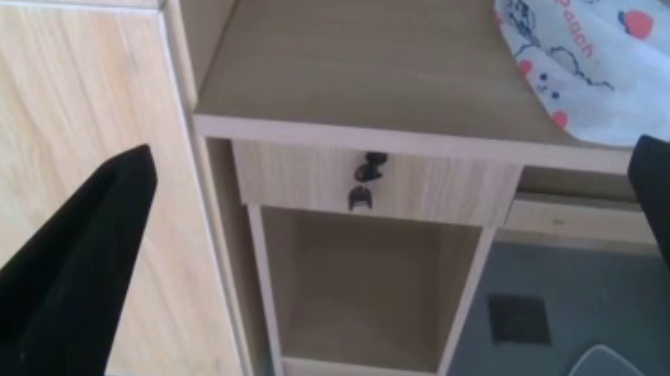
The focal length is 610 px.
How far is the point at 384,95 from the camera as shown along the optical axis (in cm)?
56.5

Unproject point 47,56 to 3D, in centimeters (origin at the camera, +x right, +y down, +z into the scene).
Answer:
(-23.9, -10.8, 50.5)

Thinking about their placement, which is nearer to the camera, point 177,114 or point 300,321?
point 177,114

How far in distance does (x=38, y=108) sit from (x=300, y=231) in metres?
0.59

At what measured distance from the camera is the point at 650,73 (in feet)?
1.61

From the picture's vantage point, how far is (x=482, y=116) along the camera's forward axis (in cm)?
55.0

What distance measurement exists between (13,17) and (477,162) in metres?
0.41

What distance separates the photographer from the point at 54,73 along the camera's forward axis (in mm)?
516

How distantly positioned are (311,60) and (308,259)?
0.52 meters

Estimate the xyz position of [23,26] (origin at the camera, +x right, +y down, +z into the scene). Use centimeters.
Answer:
(-24.9, -12.8, 48.5)

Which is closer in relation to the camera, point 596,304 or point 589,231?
point 589,231

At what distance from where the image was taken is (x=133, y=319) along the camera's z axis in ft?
2.68

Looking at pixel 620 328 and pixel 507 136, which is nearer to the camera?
pixel 507 136

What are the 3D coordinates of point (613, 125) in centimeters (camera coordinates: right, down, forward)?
(23.4, -5.2, 51.6)

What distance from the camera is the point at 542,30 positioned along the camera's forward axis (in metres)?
0.55

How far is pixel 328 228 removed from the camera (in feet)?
3.56

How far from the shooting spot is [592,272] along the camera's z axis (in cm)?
114.8

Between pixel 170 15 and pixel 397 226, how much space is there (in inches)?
27.07

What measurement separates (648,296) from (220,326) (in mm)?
792

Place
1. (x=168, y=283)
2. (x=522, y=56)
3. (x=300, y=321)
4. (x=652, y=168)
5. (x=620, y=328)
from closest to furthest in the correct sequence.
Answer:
(x=652, y=168)
(x=522, y=56)
(x=168, y=283)
(x=300, y=321)
(x=620, y=328)

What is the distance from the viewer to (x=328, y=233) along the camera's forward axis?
3.529 ft

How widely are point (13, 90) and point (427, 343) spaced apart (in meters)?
0.69

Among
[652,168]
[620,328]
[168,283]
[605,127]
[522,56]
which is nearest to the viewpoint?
[652,168]
